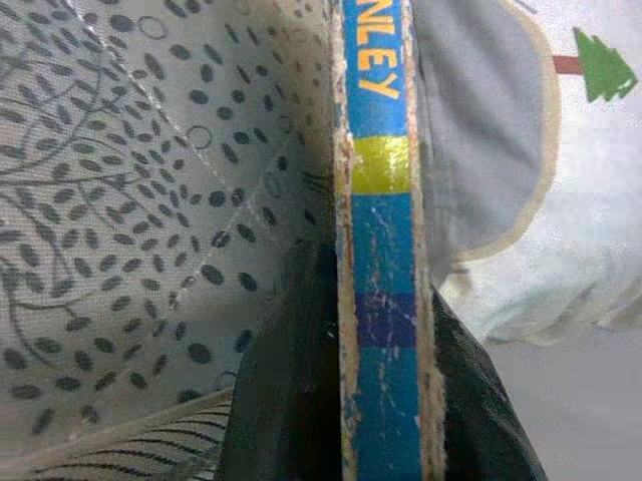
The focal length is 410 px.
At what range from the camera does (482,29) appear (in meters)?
0.23

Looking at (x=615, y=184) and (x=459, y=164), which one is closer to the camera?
(x=615, y=184)

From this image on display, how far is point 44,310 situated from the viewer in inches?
3.45

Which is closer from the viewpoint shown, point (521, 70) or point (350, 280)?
point (350, 280)

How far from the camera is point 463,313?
0.812ft

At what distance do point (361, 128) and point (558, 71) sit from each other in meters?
0.21

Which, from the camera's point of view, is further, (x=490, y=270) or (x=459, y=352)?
(x=490, y=270)

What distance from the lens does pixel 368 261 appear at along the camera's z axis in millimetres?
60

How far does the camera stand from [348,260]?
0.201 feet

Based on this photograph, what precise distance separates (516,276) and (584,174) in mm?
63

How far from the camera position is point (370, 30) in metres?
0.07

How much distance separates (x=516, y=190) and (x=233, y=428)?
21.0 centimetres

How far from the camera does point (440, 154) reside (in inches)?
9.92

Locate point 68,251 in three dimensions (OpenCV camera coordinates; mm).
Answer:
(-59, 3, 94)

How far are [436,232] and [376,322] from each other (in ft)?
0.66

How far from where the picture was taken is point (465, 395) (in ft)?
0.21

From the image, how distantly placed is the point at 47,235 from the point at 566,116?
23.5cm

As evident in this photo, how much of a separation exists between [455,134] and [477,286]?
0.300ft

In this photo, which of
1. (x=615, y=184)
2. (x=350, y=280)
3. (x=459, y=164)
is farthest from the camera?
(x=459, y=164)

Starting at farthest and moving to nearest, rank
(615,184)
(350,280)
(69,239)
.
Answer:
(615,184) > (69,239) > (350,280)

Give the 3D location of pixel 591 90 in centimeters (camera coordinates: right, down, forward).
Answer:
(13.9, -7.7, 21.2)

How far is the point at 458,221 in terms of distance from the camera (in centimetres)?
25.1

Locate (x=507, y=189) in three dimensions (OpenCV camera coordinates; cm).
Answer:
(10.2, -2.7, 22.8)
